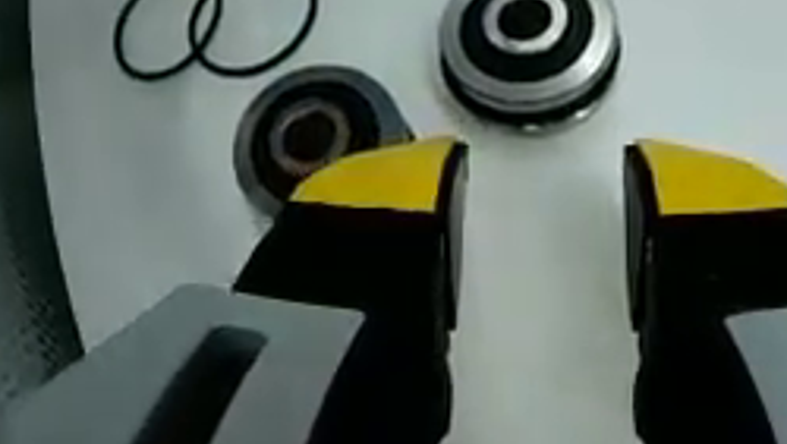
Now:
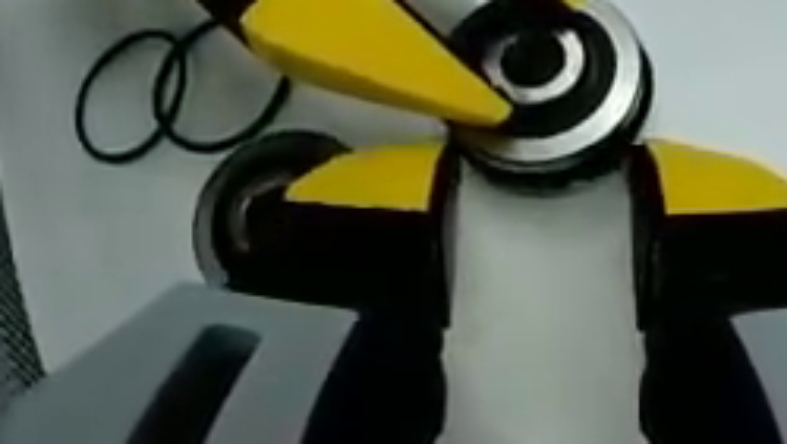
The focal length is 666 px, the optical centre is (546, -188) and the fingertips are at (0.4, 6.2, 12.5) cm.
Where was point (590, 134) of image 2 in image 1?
[568, 82]
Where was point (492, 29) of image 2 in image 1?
out of view
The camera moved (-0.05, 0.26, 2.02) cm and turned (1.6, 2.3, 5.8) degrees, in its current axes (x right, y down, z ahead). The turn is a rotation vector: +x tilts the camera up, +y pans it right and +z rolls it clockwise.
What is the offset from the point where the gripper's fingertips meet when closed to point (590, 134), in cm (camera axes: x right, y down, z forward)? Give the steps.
In image 1: (568, 82)
Lens distortion: too large to triangulate
Depth by eye ~ 11.3 cm
Right of the camera ~ 0.8 cm
Down from the camera ~ 6.0 cm
From the fingertips = (right, down, depth) - fingertips = (0.8, 6.0, 11.3) - (0.4, 6.2, 12.5) = (0.4, -0.2, -1.2) cm
Would closing now pinch that exact spot? yes
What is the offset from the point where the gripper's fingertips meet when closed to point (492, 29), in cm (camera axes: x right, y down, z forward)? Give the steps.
In image 1: out of view, so can't triangulate
Depth by eye ~ 13.1 cm
Right of the camera = (x - centre x) * depth / focal length = (492 - 546) * 13.1 / 666 = -1.1 cm
Down from the camera = (y - centre y) * depth / focal length = (29 - (-188)) * 13.1 / 666 = 4.3 cm
From the fingertips = (right, down, depth) - fingertips = (-1.1, 4.3, 13.1) - (0.4, 6.2, 12.5) = (-1.5, -1.9, 0.6) cm
Would closing now pinch that exact spot? maybe
